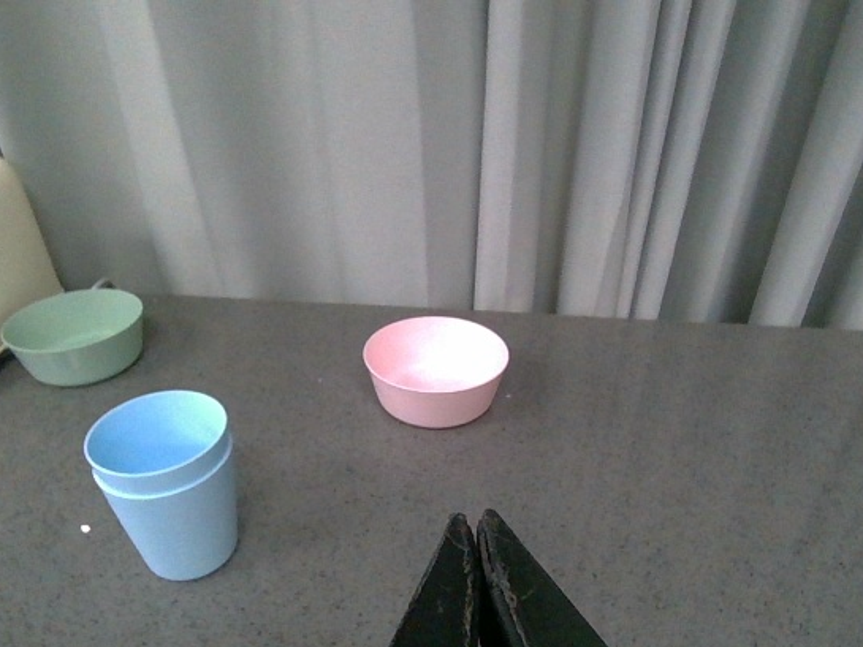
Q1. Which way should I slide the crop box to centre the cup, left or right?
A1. left

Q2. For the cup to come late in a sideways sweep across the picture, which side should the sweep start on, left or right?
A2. right

